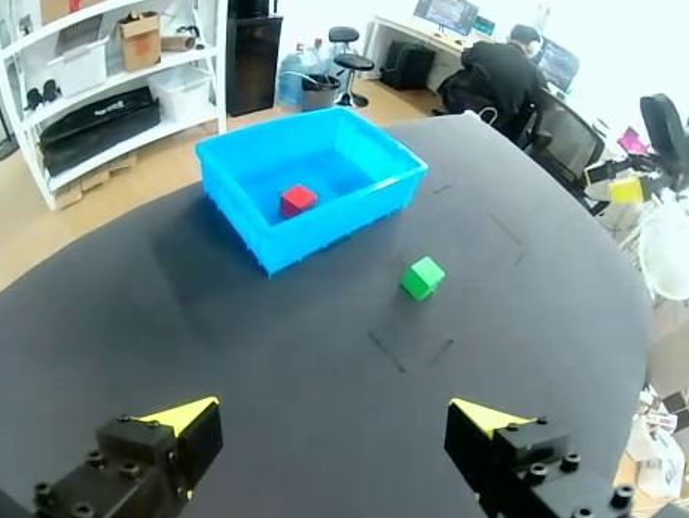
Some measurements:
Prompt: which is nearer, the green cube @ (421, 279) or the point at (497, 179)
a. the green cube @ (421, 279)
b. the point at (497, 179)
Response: a

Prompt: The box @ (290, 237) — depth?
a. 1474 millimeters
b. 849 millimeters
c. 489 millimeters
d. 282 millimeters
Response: d

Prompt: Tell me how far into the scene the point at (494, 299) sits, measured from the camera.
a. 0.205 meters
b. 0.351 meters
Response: b

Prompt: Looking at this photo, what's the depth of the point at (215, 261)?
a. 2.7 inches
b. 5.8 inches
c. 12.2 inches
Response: c

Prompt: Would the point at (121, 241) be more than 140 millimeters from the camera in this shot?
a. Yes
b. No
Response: a

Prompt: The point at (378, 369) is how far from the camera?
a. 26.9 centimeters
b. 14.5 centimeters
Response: a

